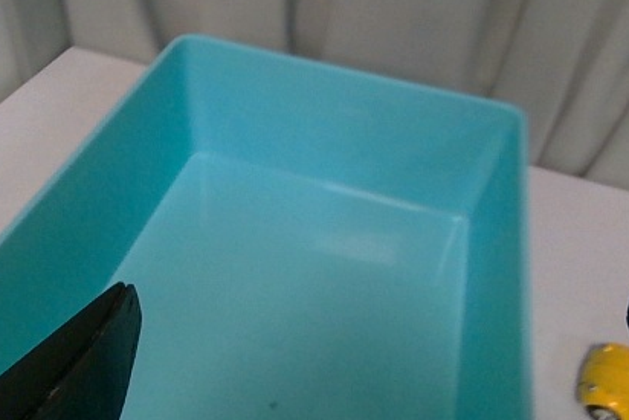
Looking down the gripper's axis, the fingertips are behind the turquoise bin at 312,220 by 11.0in.
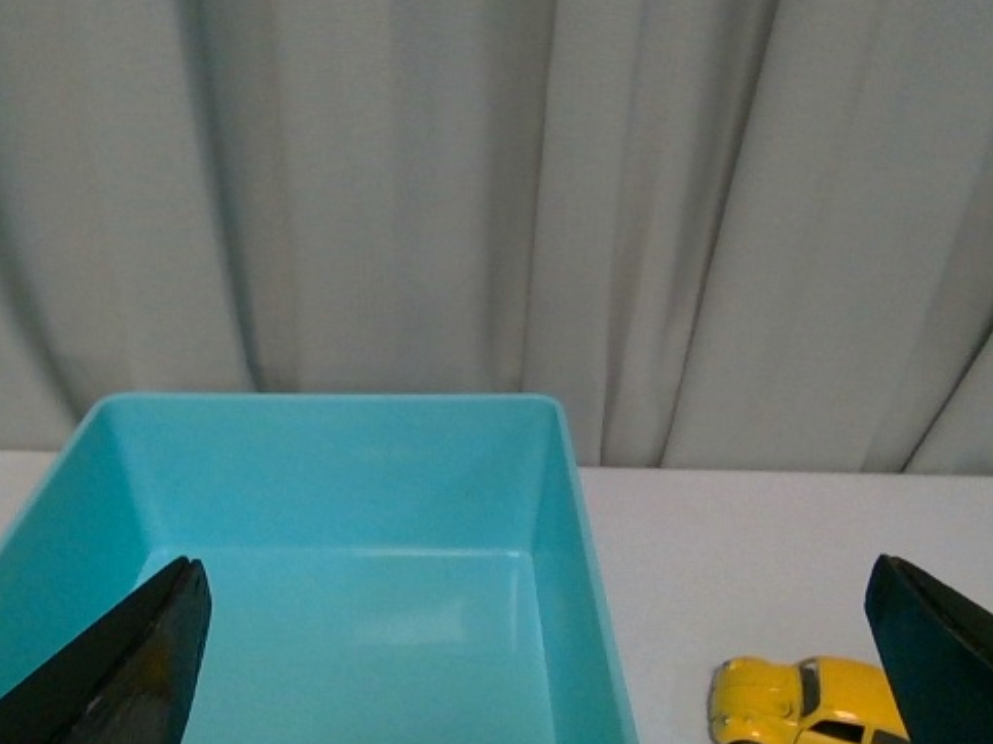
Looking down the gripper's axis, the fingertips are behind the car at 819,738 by 5.6in.
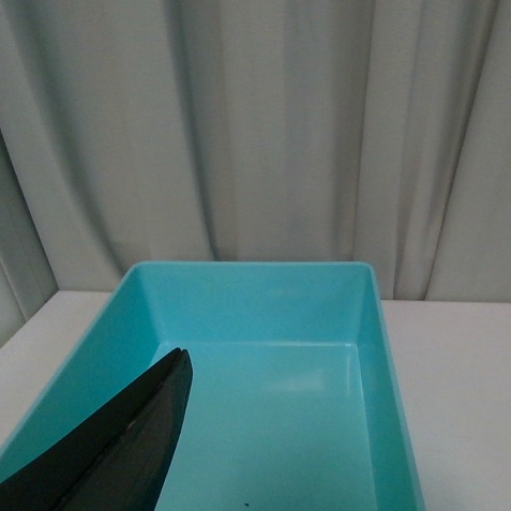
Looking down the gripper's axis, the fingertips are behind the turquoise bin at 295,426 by 7.0in.
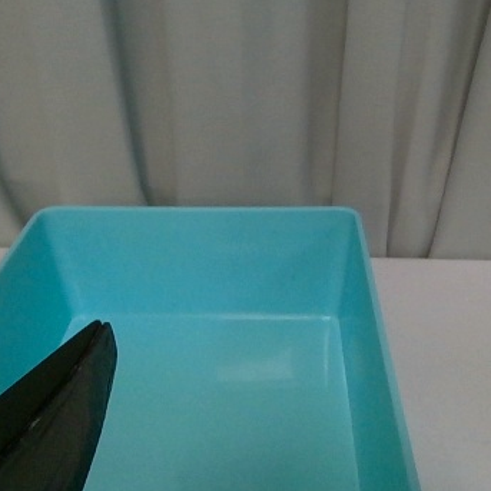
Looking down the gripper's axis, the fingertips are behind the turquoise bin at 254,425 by 7.0in.
